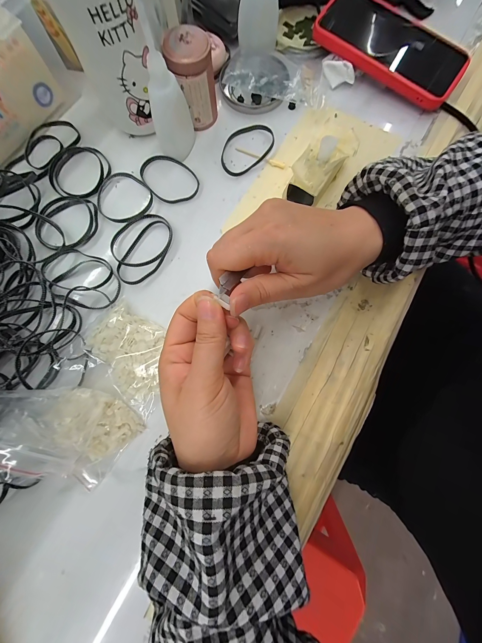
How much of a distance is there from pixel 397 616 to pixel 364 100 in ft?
4.586

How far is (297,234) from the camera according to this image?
156 mm

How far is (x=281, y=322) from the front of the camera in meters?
0.236

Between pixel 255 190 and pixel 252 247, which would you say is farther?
pixel 255 190

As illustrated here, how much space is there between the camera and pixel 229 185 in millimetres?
268

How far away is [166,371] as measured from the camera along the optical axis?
16.7cm

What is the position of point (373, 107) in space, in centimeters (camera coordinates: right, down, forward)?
(15.5, -24.9, 28.6)

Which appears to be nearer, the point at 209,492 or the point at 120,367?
the point at 209,492

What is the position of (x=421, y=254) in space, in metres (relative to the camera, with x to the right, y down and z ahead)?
(0.125, -0.046, 0.170)

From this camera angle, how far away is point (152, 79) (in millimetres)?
208

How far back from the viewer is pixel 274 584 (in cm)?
14.2

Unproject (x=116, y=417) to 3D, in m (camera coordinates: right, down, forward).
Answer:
(-0.105, 0.081, 0.206)

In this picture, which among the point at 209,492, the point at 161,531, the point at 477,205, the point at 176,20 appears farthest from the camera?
the point at 176,20

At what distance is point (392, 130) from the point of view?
0.280 m

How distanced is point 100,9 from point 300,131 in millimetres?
196

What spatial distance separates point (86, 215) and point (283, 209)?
214 mm

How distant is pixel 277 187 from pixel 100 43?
0.608 feet

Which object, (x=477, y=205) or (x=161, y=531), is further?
(x=477, y=205)

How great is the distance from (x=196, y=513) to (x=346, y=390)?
151 millimetres

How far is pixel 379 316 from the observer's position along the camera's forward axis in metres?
0.235

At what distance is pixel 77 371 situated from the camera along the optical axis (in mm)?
225

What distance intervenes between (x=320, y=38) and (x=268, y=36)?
0.060 metres

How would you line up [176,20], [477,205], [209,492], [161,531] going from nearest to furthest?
[209,492] → [161,531] → [477,205] → [176,20]
